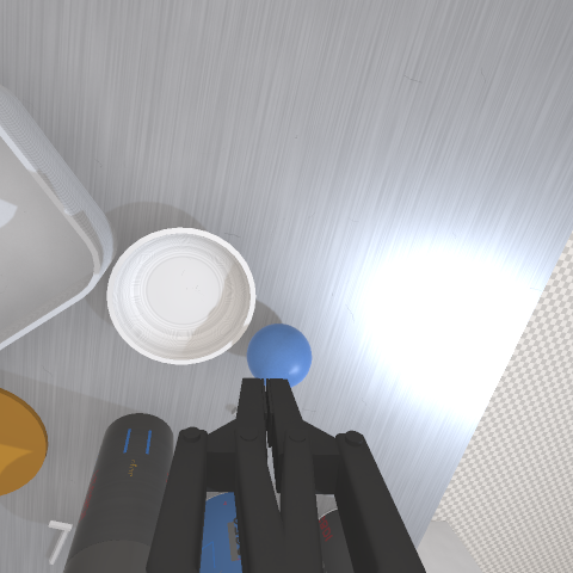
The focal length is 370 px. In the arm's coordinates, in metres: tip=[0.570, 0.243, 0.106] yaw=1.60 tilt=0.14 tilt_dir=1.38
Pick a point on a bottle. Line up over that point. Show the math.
Bottle: pixel (123, 497)
Going straight down, the gripper lands at: (233, 297)
Offset right in the picture ~ -0.062 m
Offset up in the picture ~ -0.085 m
Picture right, in the arm's axes = (cos(yaw), sin(yaw)) = (cos(1.60), sin(1.60)) = (-0.029, 1.000)
Picture up, in the arm's axes = (-sin(yaw), cos(yaw)) = (-1.000, -0.029)
Move = offset right * picture right + offset up * picture up = -0.062 * (-0.029, 1.000) + (-0.085) * (-1.000, -0.029) = (0.087, -0.060) m
Goal = tip + move = (0.570, 0.243) + (0.087, -0.060) = (0.657, 0.183) m
Distance to move = sqrt(0.087**2 + (-0.060)**2) = 0.106 m
Already lined up (within 0.02 m)? 0.106 >= 0.02, so no
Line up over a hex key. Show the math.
Hex key: pixel (62, 537)
Going straight down, the gripper lands at: (233, 297)
Offset right in the picture ~ -0.121 m
Offset up in the picture ~ -0.187 m
Picture right, in the arm's axes = (cos(yaw), sin(yaw)) = (cos(1.60), sin(1.60)) = (-0.029, 1.000)
Picture up, in the arm's axes = (-sin(yaw), cos(yaw)) = (-1.000, -0.029)
Move = offset right * picture right + offset up * picture up = -0.121 * (-0.029, 1.000) + (-0.187) * (-1.000, -0.029) = (0.191, -0.116) m
Goal = tip + move = (0.570, 0.243) + (0.191, -0.116) = (0.761, 0.127) m
Distance to move = sqrt(0.191**2 + (-0.116)**2) = 0.223 m
Already lined up (within 0.02 m)? 0.223 >= 0.02, so no
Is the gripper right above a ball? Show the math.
Ball: pixel (279, 353)
Going straight down, the gripper lands at: (233, 297)
Offset right in the picture ~ 0.022 m
Offset up in the picture ~ -0.024 m
Picture right, in the arm's axes = (cos(yaw), sin(yaw)) = (cos(1.60), sin(1.60)) = (-0.029, 1.000)
Picture up, in the arm's axes = (-sin(yaw), cos(yaw)) = (-1.000, -0.029)
Move = offset right * picture right + offset up * picture up = 0.022 * (-0.029, 1.000) + (-0.024) * (-1.000, -0.029) = (0.023, 0.023) m
Goal = tip + move = (0.570, 0.243) + (0.023, 0.023) = (0.593, 0.266) m
Distance to move = sqrt(0.023**2 + 0.023**2) = 0.033 m
Lined up (within 0.02 m)? 0.033 >= 0.02, so no
